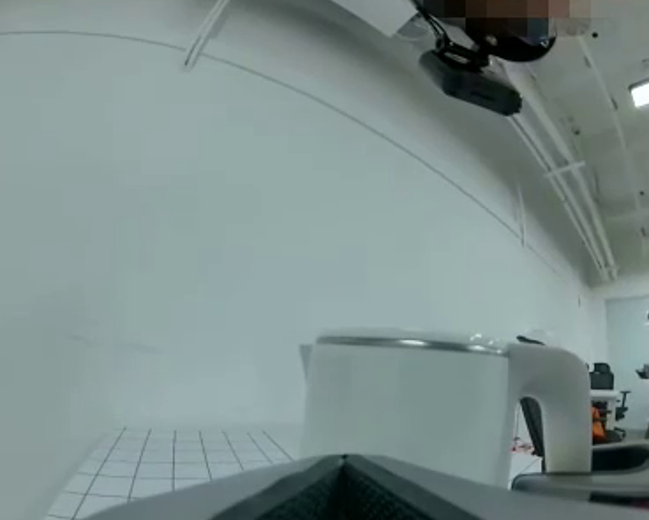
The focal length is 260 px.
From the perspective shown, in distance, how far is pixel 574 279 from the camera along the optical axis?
8.632 feet

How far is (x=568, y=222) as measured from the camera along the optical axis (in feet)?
9.641

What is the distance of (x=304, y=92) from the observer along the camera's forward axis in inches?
44.65

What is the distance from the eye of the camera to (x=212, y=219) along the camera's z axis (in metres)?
0.810

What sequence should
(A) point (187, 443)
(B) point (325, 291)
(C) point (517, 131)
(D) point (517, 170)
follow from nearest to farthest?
(A) point (187, 443), (B) point (325, 291), (C) point (517, 131), (D) point (517, 170)

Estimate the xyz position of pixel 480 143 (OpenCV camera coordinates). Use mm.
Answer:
(1172, -955, 1883)

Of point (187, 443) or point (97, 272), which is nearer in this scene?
point (187, 443)

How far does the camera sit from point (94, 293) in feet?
1.955

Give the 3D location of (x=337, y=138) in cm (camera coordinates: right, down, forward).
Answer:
(5.2, -52.7, 114.9)

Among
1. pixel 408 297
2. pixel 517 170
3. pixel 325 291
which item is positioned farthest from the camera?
pixel 517 170

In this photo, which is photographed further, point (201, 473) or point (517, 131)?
point (517, 131)

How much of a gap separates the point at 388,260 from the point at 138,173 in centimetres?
94.8

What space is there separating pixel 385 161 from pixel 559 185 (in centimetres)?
190.9

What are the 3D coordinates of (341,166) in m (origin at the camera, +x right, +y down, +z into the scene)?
(0.066, -0.389, 1.116)

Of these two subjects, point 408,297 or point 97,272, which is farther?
point 408,297

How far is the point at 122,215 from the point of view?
27.08 inches

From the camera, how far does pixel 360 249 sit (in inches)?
41.34

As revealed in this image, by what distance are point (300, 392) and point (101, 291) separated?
65.7cm

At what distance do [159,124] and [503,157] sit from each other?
8.065 ft

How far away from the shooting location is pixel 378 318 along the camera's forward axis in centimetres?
100.8

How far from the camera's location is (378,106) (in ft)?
4.444

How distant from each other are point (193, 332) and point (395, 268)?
815mm

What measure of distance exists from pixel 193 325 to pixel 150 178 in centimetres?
46.5
